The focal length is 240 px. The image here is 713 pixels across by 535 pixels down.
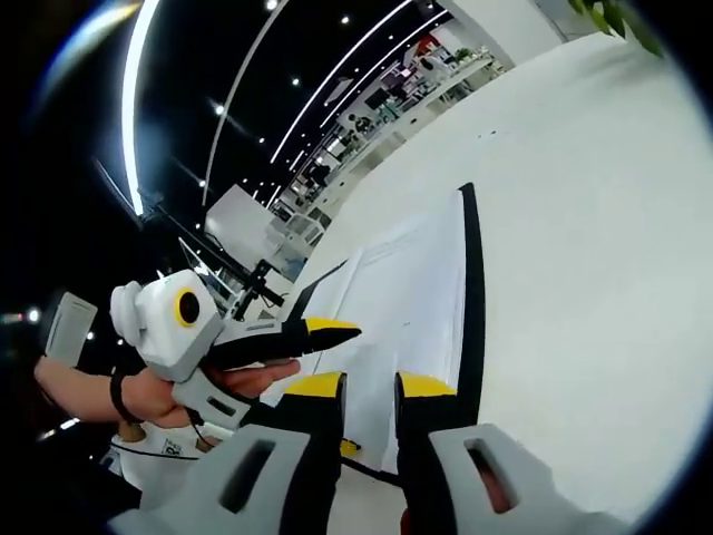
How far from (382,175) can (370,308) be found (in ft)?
2.111

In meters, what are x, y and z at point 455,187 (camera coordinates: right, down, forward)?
(0.124, -0.118, 0.296)

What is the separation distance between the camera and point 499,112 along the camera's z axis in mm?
336

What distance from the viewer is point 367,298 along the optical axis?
0.279 m

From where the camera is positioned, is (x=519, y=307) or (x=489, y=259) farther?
(x=489, y=259)

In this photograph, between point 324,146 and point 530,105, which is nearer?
point 530,105

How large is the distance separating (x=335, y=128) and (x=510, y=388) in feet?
20.567

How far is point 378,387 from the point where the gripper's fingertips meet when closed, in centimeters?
4.9

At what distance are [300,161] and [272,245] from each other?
2.493 m

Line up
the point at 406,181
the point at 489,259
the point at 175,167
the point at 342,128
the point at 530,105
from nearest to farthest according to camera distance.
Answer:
the point at 489,259 → the point at 530,105 → the point at 406,181 → the point at 175,167 → the point at 342,128

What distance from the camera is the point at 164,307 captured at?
4.36 inches

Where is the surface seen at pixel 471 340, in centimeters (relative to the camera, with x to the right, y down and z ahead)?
(7.0, 4.5, 14.1)

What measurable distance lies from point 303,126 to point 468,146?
6.047 metres

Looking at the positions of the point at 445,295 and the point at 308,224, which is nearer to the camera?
the point at 445,295

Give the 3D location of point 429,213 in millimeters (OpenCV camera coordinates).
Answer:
(84, -79, 297)

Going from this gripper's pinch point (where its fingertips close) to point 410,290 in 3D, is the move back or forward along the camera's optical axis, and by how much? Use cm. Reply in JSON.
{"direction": "forward", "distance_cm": 9.6}

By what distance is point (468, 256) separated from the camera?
0.636ft

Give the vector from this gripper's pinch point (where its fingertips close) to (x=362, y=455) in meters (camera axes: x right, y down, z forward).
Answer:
(-0.006, 0.067, 0.005)

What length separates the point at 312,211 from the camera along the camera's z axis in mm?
3274

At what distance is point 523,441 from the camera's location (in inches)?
2.89

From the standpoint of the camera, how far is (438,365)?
14.1 cm

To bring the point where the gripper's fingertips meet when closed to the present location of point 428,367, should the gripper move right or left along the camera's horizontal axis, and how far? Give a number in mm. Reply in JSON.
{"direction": "right", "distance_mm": 38}

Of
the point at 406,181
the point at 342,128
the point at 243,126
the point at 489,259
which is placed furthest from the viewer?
the point at 342,128

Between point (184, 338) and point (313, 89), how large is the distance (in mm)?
5722

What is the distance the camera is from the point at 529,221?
6.19 inches

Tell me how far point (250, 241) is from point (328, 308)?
14.549ft

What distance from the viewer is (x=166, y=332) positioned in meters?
0.108
